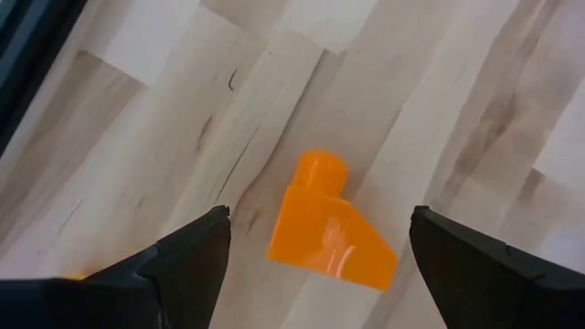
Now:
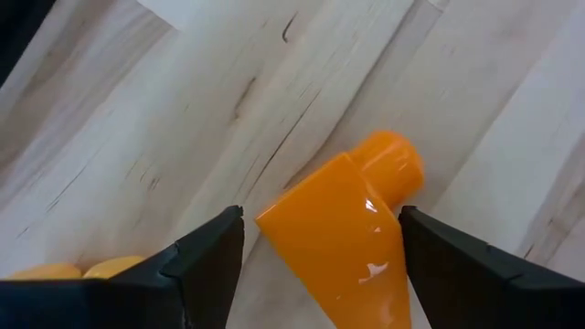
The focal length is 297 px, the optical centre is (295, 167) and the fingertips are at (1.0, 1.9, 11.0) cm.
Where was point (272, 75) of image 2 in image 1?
[224, 115]
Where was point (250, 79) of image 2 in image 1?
[207, 119]
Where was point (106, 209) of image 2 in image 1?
[104, 227]
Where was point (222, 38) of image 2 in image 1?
[183, 90]
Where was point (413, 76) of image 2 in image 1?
[328, 105]
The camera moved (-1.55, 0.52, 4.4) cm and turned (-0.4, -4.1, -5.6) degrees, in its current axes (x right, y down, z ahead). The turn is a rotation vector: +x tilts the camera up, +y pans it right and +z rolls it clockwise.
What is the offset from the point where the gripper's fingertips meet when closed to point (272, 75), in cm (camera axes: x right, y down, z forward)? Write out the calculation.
Same point in image 1: (224, 115)
Lens distortion: small
Corrected for the turn = (224, 115) rotated by (0.4, 4.1, 5.6) degrees = (251, 108)
Disparity in y = 108 − 75 = 33 px
Pixels from centre = 108 − 167 = -59 px
Depth = (focal length × move down − pixels from centre × move ahead) ÷ disparity = (297 × 0.52 − (-59) × 4.4) ÷ 33 = (154.44 − (-259.6)) ÷ 33 = 414.04 ÷ 33 = 12.5 cm
Right of the camera = (x − centre x) × depth ÷ focal length = (272 − 295) × 12.5 ÷ 297 = -1.0 cm
Down from the camera = (y − centre y) × depth ÷ focal length = (75 − 167) × 12.5 ÷ 297 = -3.9 cm
From the fingertips = (right, down, depth) − fingertips = (-1.0, -3.9, 12.5) − (1.0, 1.9, 11.0) = (-2.0, -5.8, 1.5) cm
Between the fingers? no
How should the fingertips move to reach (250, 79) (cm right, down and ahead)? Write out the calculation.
Same point in image 1: (207, 119)
Lens distortion: small
Corrected for the turn = (207, 119) rotated by (0.4, 4.1, 5.6) degrees = (235, 111)
Disparity in y = 111 − 79 = 32 px
Pixels from centre = 111 − 167 = -56 px
Depth = (focal length × move down − pixels from centre × move ahead) ÷ disparity = (297 × 0.52 − (-56) × 4.4) ÷ 32 = (154.44 − (-246.4)) ÷ 32 = 400.84 ÷ 32 = 12.5 cm
Right of the camera = (x − centre x) × depth ÷ focal length = (250 − 295) × 12.5 ÷ 297 = -1.9 cm
Down from the camera = (y − centre y) × depth ÷ focal length = (79 − 167) × 12.5 ÷ 297 = -3.7 cm
From the fingertips = (right, down, depth) − fingertips = (-1.9, -3.7, 12.5) − (1.0, 1.9, 11.0) = (-2.9, -5.6, 1.5) cm
Between the fingers? no
